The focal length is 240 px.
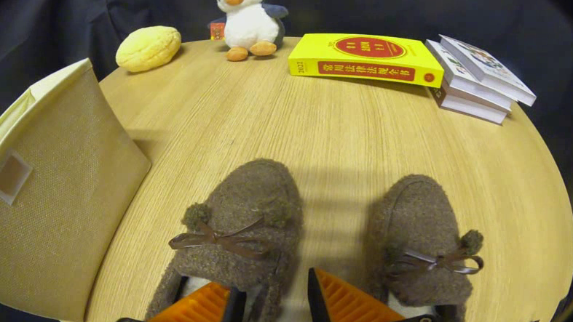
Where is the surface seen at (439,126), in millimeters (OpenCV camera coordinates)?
(236, -65, 313)

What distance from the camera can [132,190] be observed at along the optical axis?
0.787ft

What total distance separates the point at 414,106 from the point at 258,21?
0.360 m

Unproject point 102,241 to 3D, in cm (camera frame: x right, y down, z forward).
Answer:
(-19.9, 9.6, 18.7)

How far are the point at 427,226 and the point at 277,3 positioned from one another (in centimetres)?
71.1

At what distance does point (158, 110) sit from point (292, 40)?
1.300 feet

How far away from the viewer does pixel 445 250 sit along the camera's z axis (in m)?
0.122

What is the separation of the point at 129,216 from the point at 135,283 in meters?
0.091

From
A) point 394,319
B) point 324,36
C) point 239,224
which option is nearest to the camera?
point 394,319

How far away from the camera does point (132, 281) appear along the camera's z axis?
173 mm

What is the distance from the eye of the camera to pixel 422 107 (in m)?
0.345

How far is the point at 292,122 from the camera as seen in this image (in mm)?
321

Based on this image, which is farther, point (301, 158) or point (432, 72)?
point (432, 72)

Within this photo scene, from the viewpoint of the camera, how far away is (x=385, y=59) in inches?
13.61

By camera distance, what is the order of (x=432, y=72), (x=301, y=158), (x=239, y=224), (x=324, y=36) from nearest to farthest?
(x=239, y=224) → (x=301, y=158) → (x=432, y=72) → (x=324, y=36)

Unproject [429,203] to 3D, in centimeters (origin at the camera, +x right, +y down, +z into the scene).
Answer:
(11.1, 3.6, 15.9)

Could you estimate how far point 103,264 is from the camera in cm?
18.2

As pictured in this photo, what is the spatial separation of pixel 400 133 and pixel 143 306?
384mm

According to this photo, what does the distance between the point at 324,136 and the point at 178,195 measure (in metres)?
0.194

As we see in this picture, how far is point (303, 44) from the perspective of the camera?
0.430 metres

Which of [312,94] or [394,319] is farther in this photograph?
[312,94]

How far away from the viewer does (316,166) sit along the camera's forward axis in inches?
10.44
